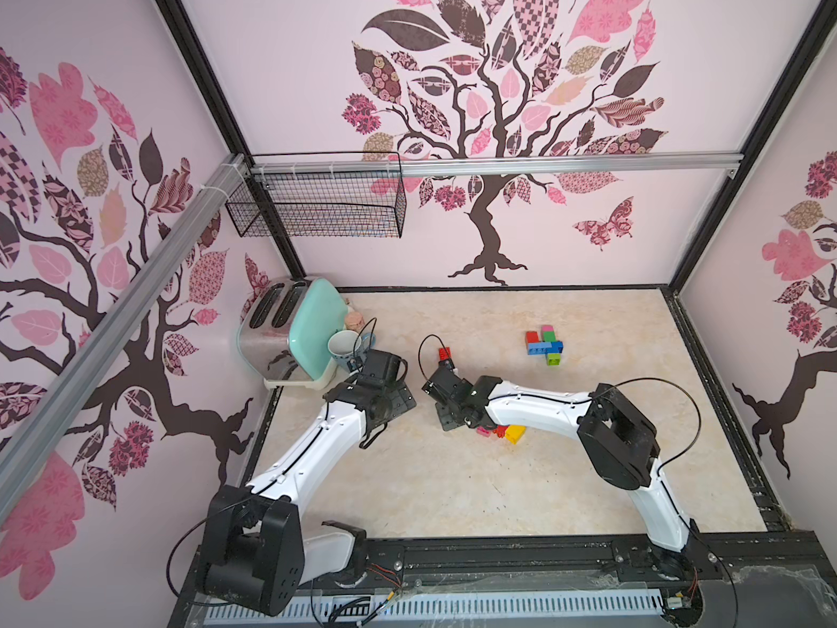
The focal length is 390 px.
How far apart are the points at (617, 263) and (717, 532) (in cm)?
75.6
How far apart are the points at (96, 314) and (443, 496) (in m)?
0.68
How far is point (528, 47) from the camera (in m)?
0.77
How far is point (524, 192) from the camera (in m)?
1.04
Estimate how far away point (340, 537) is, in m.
0.62
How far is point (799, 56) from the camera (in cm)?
76.5
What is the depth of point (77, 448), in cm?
55.5
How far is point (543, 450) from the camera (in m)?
0.90
